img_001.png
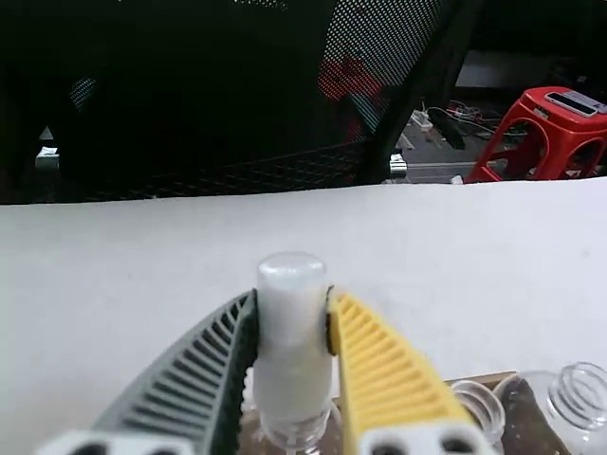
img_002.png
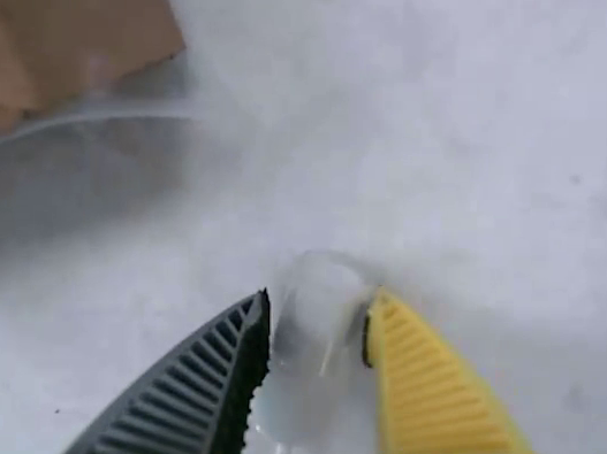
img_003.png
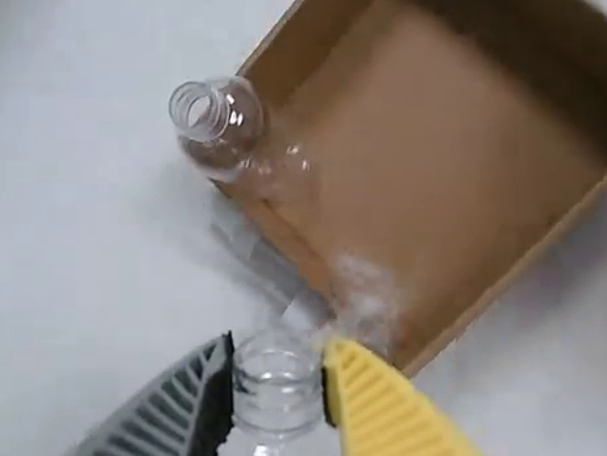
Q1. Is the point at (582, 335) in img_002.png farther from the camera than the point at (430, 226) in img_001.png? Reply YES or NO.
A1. NO

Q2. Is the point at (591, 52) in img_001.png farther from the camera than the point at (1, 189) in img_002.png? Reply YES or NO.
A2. YES

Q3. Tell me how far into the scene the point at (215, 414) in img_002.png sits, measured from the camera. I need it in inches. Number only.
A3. 3.6

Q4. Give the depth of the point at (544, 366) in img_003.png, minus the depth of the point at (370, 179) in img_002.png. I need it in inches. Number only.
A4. 6.4

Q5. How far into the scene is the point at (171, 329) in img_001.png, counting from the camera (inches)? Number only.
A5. 10.3

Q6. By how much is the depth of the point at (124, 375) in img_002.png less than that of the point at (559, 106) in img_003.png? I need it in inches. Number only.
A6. 5.7

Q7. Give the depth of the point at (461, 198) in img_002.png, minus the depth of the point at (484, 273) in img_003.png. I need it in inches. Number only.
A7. -6.8

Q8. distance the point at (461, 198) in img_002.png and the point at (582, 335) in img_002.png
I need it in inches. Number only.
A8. 1.9

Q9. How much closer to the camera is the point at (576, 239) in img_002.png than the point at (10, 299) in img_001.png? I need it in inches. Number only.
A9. 5.7

